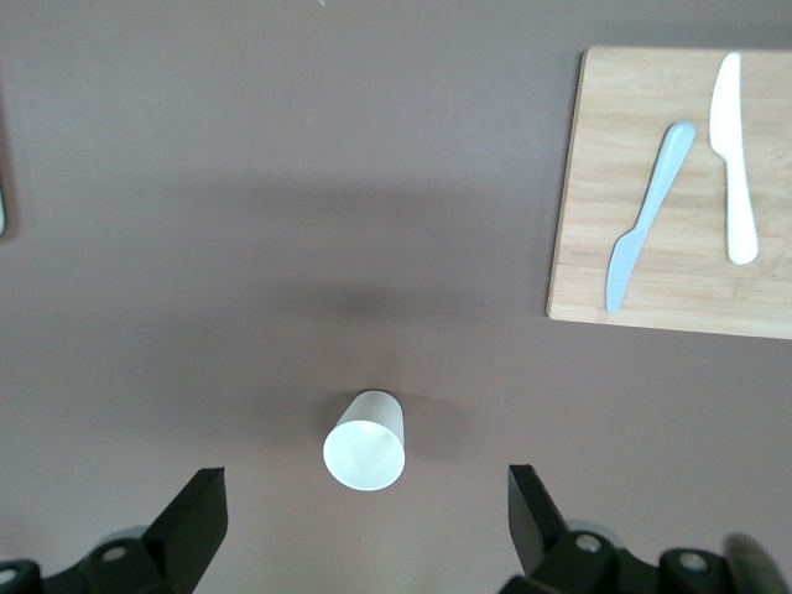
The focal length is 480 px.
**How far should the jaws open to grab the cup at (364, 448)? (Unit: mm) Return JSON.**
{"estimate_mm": 73}

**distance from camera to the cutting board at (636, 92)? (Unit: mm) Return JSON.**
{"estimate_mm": 402}

